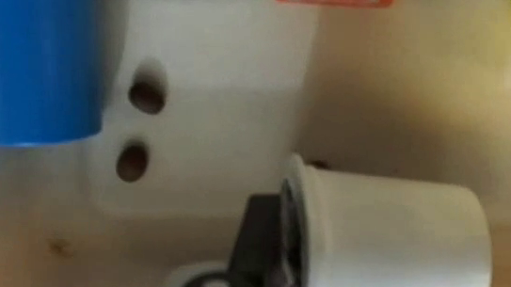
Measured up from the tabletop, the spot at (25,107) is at 2.5 centimetres.
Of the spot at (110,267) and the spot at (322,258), the spot at (322,258) is higher.
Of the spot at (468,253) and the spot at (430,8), the spot at (468,253) is higher.
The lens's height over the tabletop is 18.4 centimetres.
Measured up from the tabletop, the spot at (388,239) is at 4.6 centimetres.
